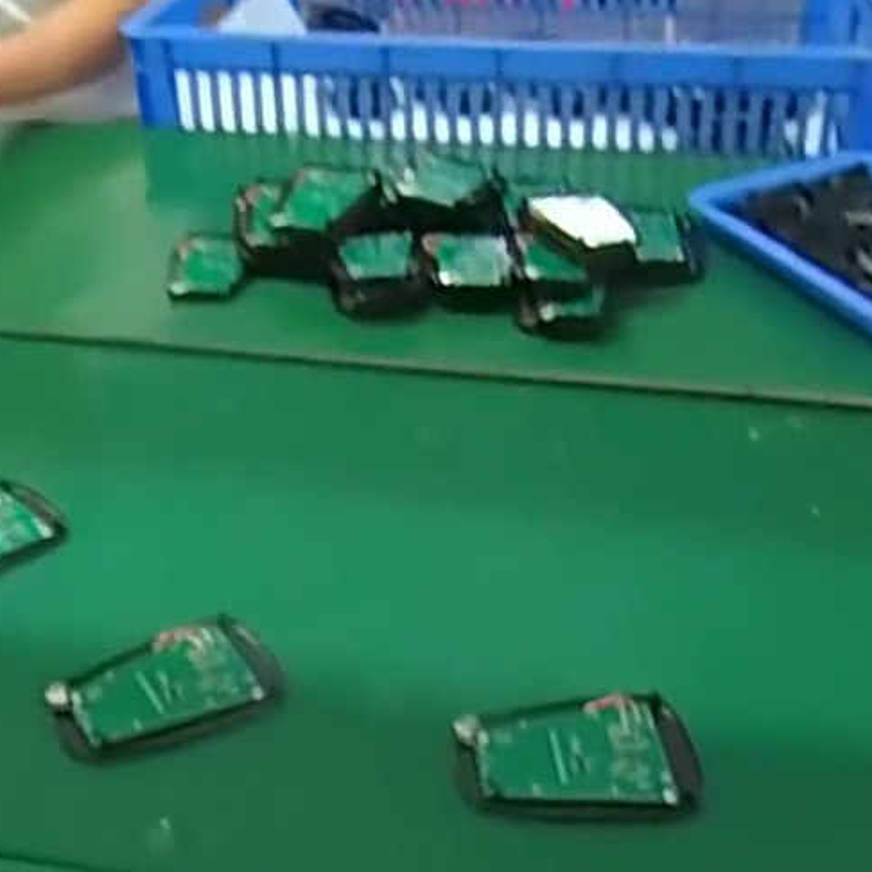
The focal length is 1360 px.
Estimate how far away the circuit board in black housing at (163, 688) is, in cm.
60.1
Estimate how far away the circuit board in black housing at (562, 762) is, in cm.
56.1
